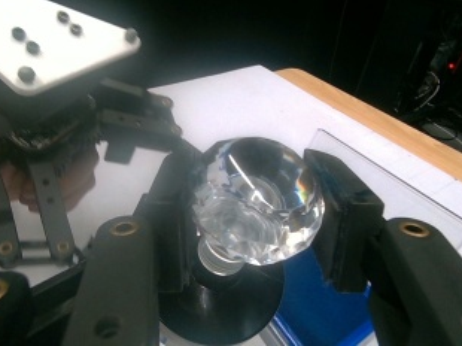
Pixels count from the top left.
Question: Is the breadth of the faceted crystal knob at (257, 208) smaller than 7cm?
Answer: Yes.

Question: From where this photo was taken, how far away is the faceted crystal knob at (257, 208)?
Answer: Its depth is about 8.4cm.

